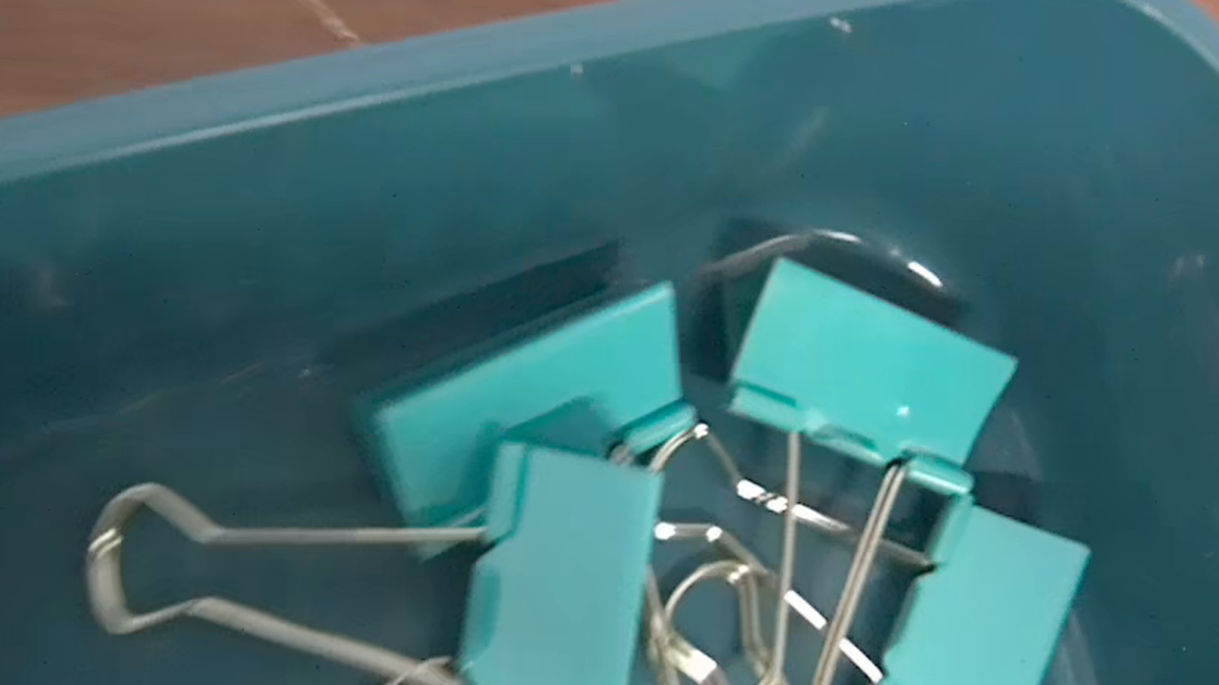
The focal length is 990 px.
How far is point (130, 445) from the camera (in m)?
0.146
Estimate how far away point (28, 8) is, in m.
0.150
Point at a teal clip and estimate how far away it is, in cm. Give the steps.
Pixel: (575, 513)
Opposite edges: (464, 623), (635, 653)
Size in pixels = √((635 - 464)² + (653 - 623)²) = 174 px
Physical size ≈ 2.6 cm
Distance = focal length · physical size / size in pixels = 990 · 2.6 / 174 = 14.8 cm
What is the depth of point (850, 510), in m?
0.183
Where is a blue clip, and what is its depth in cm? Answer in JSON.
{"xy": [970, 648], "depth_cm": 18.0}
